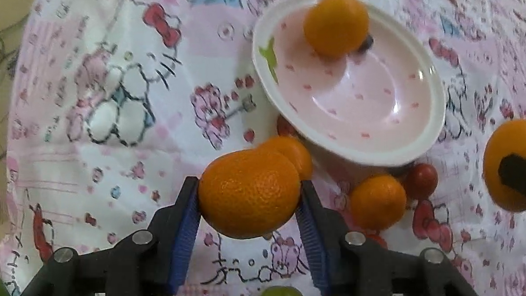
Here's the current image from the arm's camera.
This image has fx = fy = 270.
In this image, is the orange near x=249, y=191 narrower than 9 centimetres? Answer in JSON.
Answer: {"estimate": true}
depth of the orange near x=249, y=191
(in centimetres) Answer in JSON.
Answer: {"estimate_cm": 9.9}
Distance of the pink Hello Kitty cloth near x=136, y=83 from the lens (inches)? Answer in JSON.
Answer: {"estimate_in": 7.4}
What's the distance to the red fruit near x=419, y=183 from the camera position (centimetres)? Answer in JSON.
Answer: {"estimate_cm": 18.6}
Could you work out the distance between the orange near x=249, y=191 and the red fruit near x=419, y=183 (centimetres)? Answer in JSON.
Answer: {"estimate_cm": 16.7}
